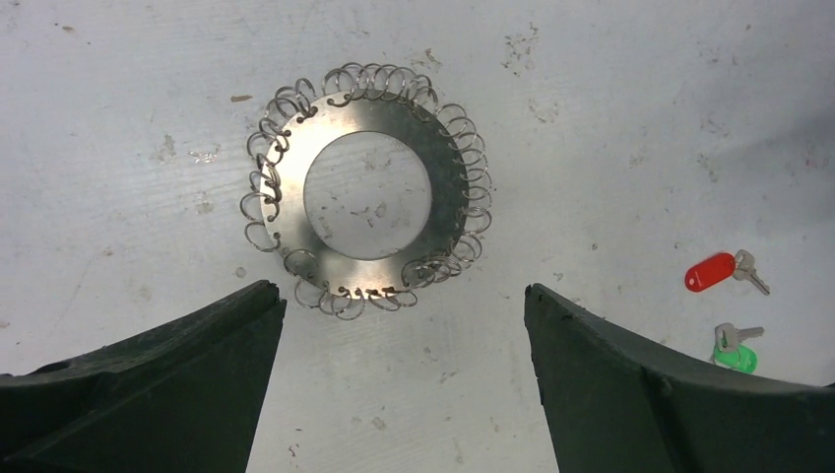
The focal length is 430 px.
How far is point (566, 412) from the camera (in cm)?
10.7
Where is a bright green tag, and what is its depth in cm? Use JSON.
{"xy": [740, 360], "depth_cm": 37.1}
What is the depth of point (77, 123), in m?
0.25
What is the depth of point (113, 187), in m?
0.25
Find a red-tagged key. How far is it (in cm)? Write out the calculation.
Position in the image: (714, 270)
Edge pixels: (685, 285), (734, 259)
Size in the image = √((734 − 685)² + (285 − 259)²) = 55 px
True size ≈ 4.9 cm
Depth = focal length × true size / size in the image = 430 × 4.9 / 55 = 38.3 cm
